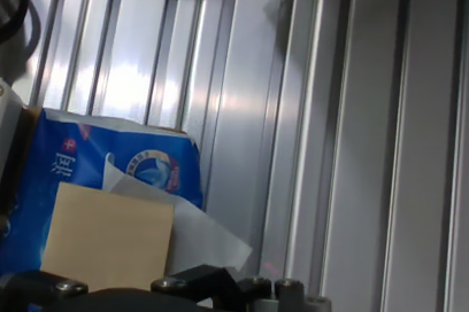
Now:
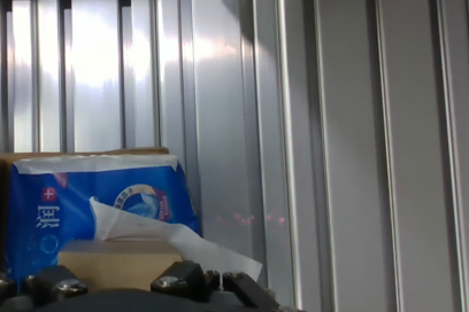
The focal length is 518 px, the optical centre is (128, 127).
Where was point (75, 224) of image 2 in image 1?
[85, 177]
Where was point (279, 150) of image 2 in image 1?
[291, 157]
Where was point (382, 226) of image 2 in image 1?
[376, 248]
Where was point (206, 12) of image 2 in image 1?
[246, 17]
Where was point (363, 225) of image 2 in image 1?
[358, 243]
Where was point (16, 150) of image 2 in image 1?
[45, 106]
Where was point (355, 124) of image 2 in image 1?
[367, 147]
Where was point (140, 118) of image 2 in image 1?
[165, 106]
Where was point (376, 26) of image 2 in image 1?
[402, 62]
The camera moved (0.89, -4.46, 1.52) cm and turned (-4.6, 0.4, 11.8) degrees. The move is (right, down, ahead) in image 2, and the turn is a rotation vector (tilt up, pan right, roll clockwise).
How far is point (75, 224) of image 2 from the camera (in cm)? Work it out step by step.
Match in image 1: (85, 177)
Lens distortion: small
Without the rotation = (85, 177) rotated by (4.6, -0.4, -11.8) degrees = (88, 144)
Shift in y = 144 - 224 = -80 px
Pixels from centre = 144 - 127 = 17 px
Depth = (focal length * move down - pixels from centre * move ahead) / shift = (518 * (-4.46) - 17 * 1.52) / (-80) = (-2310.28 - 25.84) / (-80) = -2336.12 / (-80) = 29.2 cm
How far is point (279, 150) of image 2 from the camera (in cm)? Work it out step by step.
Match in image 1: (291, 157)
Lens distortion: small
Without the rotation = (291, 157) rotated by (4.6, -0.4, -11.8) degrees = (286, 82)
Shift in y = 82 - 150 = -68 px
Pixels from centre = 82 - 127 = -45 px
Depth = (focal length * move down - pixels from centre * move ahead) / shift = (518 * (-4.46) - (-45) * 1.52) / (-68) = (-2310.28 - (-68.4)) / (-68) = -2241.88 / (-68) = 33.0 cm
